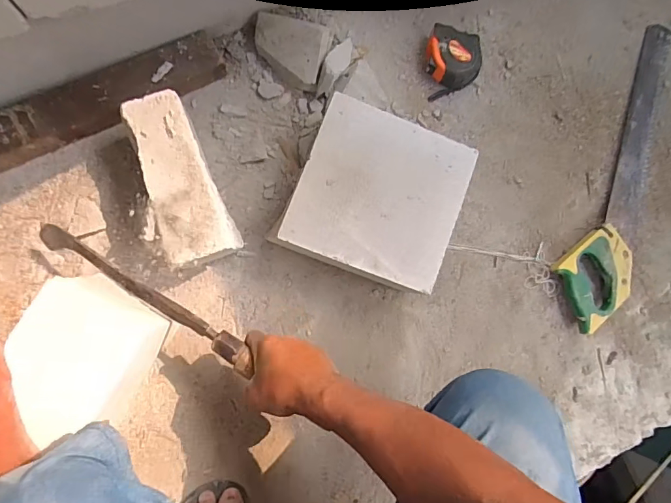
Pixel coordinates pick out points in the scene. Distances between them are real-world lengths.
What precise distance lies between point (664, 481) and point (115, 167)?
7.712 ft

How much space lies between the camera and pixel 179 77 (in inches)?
23.17

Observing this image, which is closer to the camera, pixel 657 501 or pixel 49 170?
pixel 49 170

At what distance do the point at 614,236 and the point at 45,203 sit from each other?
81.1 cm

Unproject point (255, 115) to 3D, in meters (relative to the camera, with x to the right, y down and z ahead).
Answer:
(-0.113, -0.192, 0.643)

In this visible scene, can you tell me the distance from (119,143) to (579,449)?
31.76 inches

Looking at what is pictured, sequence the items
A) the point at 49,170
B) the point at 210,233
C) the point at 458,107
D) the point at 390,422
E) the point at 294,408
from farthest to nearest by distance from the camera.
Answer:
1. the point at 458,107
2. the point at 49,170
3. the point at 210,233
4. the point at 294,408
5. the point at 390,422

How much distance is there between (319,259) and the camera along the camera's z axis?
65.4cm

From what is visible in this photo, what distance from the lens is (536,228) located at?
69.8 cm

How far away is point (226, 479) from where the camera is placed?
2.006 feet

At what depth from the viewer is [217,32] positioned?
62.2 centimetres

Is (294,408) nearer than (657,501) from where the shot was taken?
Yes

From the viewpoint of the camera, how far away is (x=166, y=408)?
0.610 m

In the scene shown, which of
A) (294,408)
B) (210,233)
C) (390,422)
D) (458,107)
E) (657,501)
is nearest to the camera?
(390,422)

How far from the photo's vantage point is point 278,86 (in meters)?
0.643

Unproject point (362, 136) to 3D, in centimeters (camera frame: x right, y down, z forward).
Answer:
(3.4, -14.2, 56.0)

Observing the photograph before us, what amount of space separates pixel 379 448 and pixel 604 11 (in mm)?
767

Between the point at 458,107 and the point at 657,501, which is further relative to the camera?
the point at 657,501

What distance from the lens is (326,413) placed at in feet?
1.385

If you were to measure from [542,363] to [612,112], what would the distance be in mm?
422

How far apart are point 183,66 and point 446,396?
51.3 centimetres

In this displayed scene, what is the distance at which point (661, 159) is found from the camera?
2.455ft

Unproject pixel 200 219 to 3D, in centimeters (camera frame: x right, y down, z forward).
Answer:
(-15.7, -3.7, 52.8)
